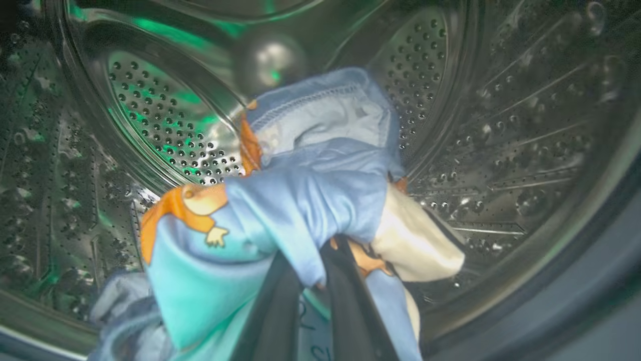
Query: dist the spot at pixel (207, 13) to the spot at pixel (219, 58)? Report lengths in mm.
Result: 45 millimeters
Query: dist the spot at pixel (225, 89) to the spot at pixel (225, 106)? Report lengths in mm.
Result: 20 millimeters
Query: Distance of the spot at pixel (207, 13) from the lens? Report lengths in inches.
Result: 8.9 inches
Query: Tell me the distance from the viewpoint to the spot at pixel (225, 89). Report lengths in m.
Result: 0.284 meters
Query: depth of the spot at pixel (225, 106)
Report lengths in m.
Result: 0.294 meters
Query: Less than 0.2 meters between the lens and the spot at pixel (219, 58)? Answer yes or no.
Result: no
